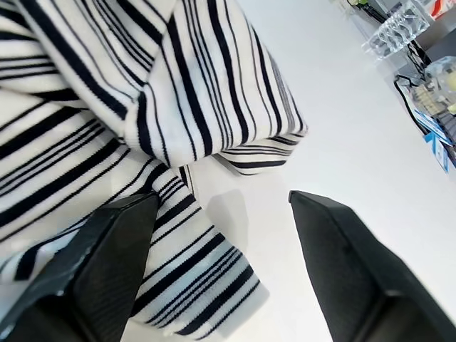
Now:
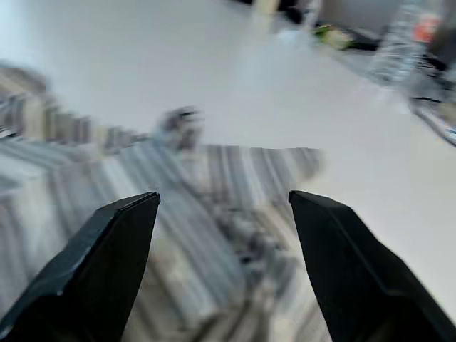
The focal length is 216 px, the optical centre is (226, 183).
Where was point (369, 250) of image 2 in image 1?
on the gripper
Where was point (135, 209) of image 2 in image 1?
on the gripper
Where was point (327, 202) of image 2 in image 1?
on the gripper
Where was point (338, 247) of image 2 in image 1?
on the gripper
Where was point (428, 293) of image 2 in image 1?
on the gripper
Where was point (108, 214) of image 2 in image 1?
on the gripper
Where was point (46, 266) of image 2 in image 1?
on the gripper
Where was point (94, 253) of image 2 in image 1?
on the gripper
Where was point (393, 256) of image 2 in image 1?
on the gripper
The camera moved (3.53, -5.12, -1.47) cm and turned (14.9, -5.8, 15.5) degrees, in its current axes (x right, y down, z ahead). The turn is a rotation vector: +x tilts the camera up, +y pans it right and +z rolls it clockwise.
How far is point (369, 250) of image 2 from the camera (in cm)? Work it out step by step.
Same point in image 1: it moves with the camera, so can't triangulate
Estimated depth ≈ 5.6 cm
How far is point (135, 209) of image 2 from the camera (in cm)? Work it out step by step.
Same point in image 1: it moves with the camera, so can't triangulate
Estimated depth ≈ 7.8 cm
